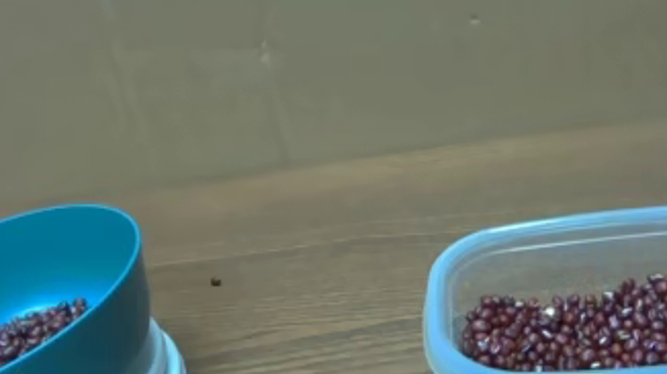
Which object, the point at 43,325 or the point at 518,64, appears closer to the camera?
the point at 43,325

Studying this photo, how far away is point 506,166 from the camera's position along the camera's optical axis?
21.86 inches

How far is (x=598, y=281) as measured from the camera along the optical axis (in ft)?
1.091

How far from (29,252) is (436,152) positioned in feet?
1.162

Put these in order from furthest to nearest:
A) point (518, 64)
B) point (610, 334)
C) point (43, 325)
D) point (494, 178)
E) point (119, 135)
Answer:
point (119, 135) > point (518, 64) > point (494, 178) > point (43, 325) > point (610, 334)

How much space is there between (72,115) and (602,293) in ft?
1.734

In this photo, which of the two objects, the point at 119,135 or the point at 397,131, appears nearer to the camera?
the point at 397,131

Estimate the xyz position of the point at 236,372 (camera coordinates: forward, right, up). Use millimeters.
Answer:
(394, -57, -110)

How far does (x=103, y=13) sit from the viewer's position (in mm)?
611

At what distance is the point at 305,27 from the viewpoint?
23.32 inches

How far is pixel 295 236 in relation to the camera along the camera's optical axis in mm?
524

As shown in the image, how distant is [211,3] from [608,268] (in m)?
0.416

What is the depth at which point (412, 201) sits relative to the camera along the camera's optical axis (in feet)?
1.756

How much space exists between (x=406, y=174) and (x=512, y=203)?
0.367 ft

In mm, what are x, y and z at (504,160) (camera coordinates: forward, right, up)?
(564, 146, 23)

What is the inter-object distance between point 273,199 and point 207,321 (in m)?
0.171

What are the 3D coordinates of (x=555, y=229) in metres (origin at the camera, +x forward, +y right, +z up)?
(0.329, 0.111, -0.021)

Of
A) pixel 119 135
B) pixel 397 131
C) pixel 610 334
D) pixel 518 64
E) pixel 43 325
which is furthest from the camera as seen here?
pixel 119 135

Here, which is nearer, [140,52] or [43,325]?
[43,325]

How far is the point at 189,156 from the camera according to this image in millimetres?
664

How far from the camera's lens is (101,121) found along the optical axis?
2.164 ft

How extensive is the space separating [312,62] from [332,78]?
24 millimetres

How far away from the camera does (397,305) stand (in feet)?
1.368
